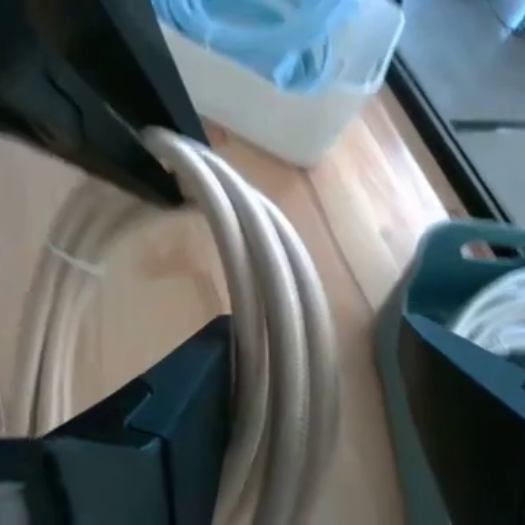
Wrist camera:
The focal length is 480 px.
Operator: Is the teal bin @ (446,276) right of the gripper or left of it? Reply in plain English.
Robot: To line up with the teal bin @ (446,276), the gripper must shift right.
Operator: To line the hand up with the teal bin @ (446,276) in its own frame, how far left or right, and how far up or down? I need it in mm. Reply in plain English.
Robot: To center the teal bin @ (446,276) on the tool axis, the gripper moves 88 mm to the right and 54 mm down.
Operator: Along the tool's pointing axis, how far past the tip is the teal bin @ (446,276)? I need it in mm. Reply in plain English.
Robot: Along where the gripper points, the separation between its tips and the teal bin @ (446,276) is 171 mm.
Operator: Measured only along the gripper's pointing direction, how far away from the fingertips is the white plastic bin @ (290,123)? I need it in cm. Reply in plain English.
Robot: Looking down the gripper's axis, the fingertips are behind the white plastic bin @ (290,123) by 23.1 cm.
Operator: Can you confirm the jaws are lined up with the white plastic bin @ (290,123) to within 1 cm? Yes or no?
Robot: no
